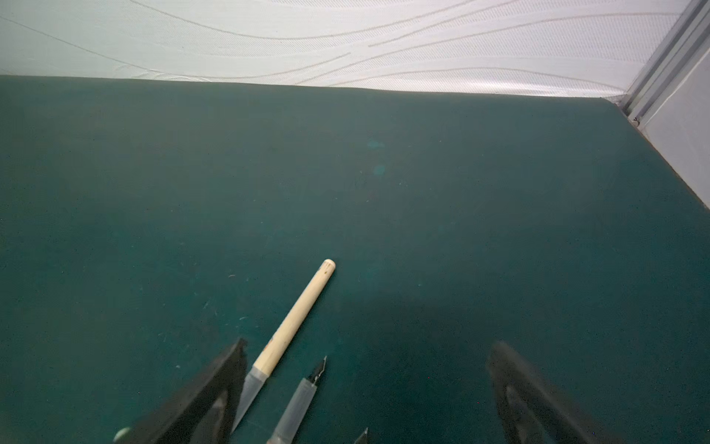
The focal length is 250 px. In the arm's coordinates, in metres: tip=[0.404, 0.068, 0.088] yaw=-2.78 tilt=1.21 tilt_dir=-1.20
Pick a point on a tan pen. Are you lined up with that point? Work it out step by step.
Tan pen: pixel (296, 319)
Going straight down, the gripper lands at: (368, 393)
Gap right in the picture ≈ -0.048 m
Gap up in the picture ≈ 0.039 m
Picture right, in the arm's axes = (cos(yaw), sin(yaw)) = (cos(-2.78), sin(-2.78)) = (-0.935, -0.354)
Picture up, in the arm's axes = (-sin(yaw), cos(yaw)) = (0.354, -0.935)
Move = gap right · picture right + gap up · picture up = -0.048 · (-0.935, -0.354) + 0.039 · (0.354, -0.935) = (0.059, -0.019) m
Target = tip + move = (0.404, 0.068) + (0.059, -0.019) = (0.463, 0.049) m
Distance to move = √(0.059² + (-0.019)²) = 0.062 m
Lined up (within 0.02 m)? 0.062 ≥ 0.02, so no
